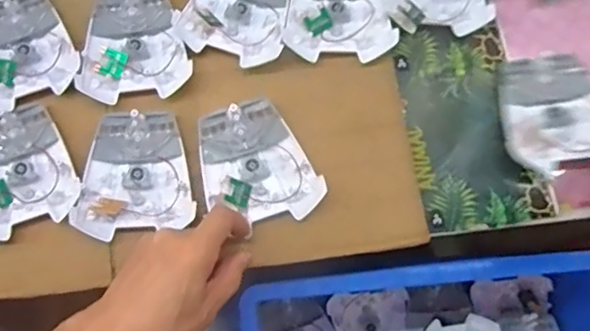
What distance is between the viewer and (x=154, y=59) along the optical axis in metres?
0.505

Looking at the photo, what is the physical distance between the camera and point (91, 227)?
0.463 meters

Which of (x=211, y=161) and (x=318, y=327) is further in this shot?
(x=318, y=327)

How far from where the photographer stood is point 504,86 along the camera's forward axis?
1.717 feet

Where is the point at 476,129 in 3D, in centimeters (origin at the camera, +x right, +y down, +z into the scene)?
(16.3, -3.4, 52.5)

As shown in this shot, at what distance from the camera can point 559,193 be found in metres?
0.523

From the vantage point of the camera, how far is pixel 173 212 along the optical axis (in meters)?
0.470

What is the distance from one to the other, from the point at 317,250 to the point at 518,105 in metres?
0.219

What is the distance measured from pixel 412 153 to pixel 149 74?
0.805ft

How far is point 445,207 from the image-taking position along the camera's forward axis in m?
0.505

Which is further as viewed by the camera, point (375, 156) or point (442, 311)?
point (442, 311)

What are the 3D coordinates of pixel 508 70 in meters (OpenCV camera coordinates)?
(0.196, -0.089, 0.531)

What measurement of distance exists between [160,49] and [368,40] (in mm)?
192

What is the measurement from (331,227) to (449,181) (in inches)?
4.45

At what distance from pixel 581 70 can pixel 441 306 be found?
355 mm

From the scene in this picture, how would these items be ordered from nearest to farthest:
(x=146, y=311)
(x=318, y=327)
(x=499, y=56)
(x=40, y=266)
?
(x=146, y=311) < (x=40, y=266) < (x=499, y=56) < (x=318, y=327)

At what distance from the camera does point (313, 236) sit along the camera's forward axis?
1.614ft

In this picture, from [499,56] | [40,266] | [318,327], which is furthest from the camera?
[318,327]

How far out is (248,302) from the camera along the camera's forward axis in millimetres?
534

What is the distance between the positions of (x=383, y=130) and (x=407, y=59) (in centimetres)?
7.6

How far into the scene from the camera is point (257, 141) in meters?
0.496

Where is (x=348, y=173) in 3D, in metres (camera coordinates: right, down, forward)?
(0.046, 0.006, 0.503)
